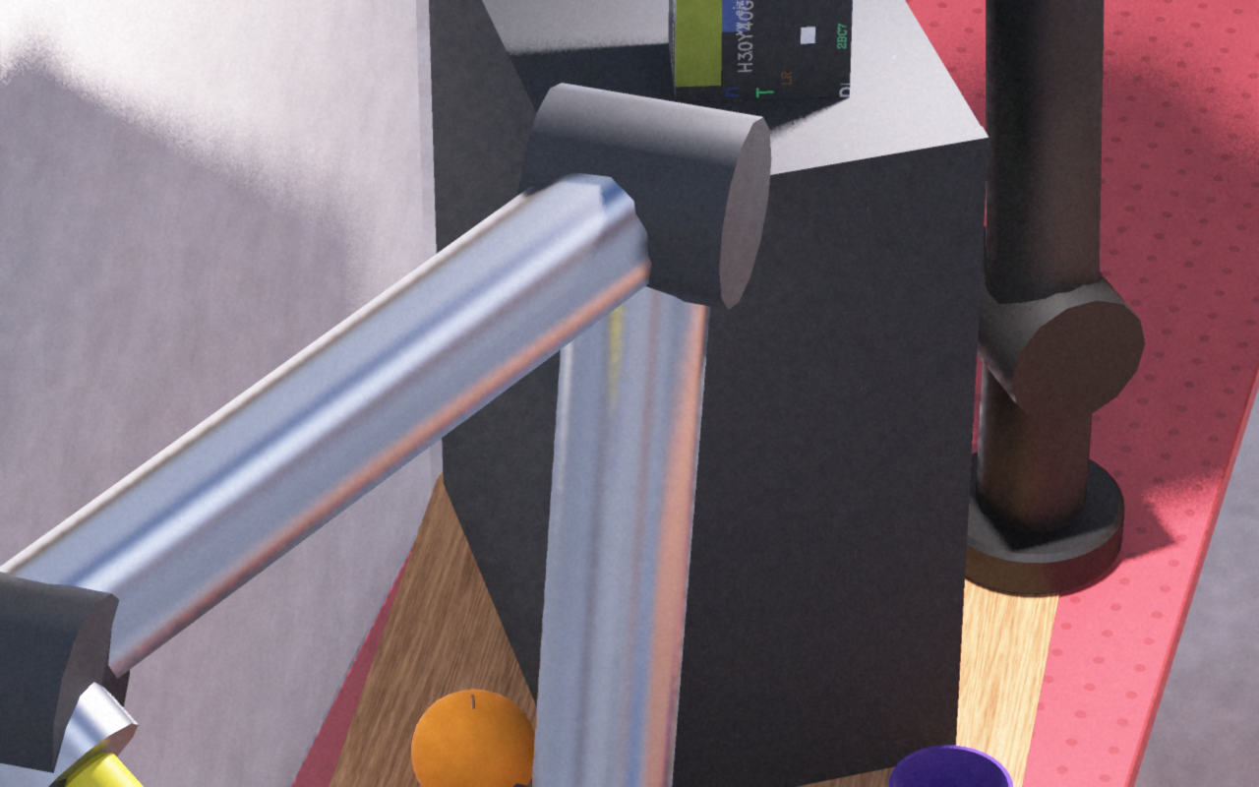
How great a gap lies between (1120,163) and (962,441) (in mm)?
726

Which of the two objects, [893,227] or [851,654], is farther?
[851,654]

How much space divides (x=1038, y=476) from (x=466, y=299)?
756mm

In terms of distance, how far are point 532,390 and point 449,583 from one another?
0.30 meters

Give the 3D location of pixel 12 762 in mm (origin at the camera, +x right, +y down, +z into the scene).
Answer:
(-307, 184, 2524)

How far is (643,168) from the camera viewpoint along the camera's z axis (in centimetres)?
276.7

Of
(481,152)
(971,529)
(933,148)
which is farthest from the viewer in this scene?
(971,529)

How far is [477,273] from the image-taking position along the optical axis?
2.72 m

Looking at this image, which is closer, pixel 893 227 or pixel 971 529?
pixel 893 227

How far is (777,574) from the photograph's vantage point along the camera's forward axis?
10.281 ft

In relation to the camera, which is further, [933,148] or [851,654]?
[851,654]

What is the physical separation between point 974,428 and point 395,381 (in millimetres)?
941

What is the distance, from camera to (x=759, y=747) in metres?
3.22

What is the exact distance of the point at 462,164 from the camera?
10.602ft

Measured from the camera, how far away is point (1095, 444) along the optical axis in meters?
3.53

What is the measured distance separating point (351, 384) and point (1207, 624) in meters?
2.02

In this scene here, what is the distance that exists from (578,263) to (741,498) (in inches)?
15.01

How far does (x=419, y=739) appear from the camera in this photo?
10.508 feet

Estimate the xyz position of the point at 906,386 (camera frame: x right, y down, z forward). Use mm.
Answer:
(168, -4, 3071)

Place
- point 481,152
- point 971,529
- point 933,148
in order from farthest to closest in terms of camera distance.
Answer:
point 971,529 > point 481,152 > point 933,148

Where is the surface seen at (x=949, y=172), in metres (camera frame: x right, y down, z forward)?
(0.188, -0.130, 2.980)

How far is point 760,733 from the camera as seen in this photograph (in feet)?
10.54

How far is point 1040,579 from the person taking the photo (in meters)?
3.38
